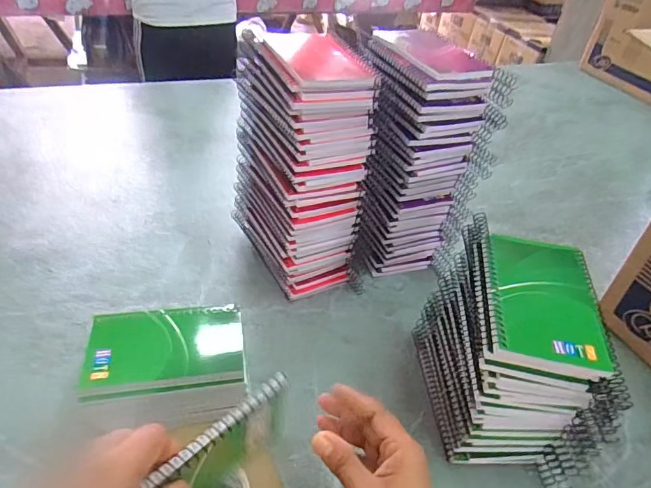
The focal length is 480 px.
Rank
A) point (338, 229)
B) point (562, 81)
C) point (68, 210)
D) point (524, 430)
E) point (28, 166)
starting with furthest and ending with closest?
point (562, 81), point (28, 166), point (68, 210), point (338, 229), point (524, 430)

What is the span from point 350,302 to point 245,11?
1.786 metres

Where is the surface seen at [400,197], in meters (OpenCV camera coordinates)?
(0.092, -0.056, 0.585)

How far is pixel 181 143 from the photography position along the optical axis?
2.973ft

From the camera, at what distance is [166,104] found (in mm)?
1050

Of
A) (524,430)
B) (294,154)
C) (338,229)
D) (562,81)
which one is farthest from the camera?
(562,81)

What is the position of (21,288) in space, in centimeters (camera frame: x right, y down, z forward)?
(-36.2, 5.4, 58.5)

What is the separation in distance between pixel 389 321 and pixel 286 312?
12.6 cm

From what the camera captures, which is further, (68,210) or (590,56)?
(590,56)

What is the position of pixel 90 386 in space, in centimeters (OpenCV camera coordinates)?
(-19.0, 11.6, 39.5)

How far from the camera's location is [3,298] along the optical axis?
572 millimetres

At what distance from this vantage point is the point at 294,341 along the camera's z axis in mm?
545

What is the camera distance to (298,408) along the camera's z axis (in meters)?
0.478

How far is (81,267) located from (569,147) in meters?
0.939

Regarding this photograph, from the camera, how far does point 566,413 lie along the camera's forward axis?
387mm

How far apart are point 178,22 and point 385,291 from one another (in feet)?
4.731

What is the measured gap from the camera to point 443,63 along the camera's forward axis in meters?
0.526

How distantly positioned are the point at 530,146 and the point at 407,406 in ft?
2.372

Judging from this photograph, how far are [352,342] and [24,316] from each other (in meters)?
0.372

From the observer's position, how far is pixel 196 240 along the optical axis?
68.5 cm

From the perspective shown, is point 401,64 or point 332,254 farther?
point 332,254

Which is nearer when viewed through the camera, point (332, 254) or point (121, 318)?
point (121, 318)

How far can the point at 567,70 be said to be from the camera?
1491mm
